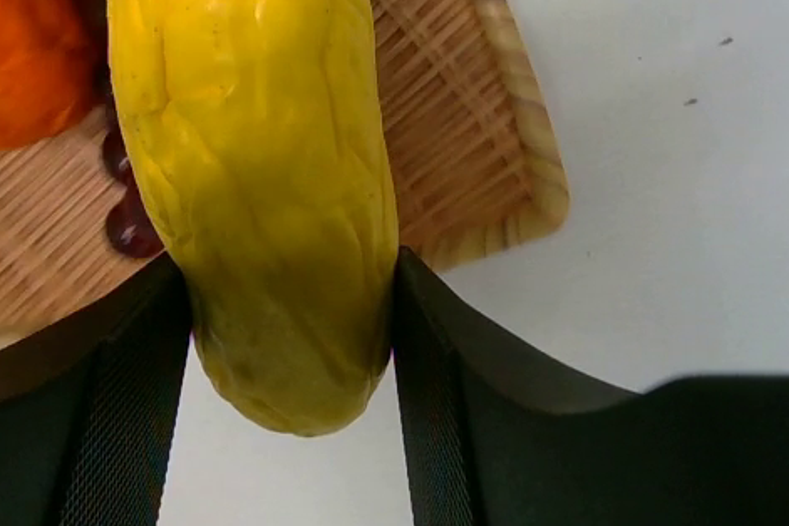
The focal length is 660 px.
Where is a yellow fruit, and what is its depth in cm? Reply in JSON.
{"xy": [243, 56], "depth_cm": 10.0}
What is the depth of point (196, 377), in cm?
27.8
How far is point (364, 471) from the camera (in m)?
0.285
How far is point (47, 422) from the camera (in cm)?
6.9
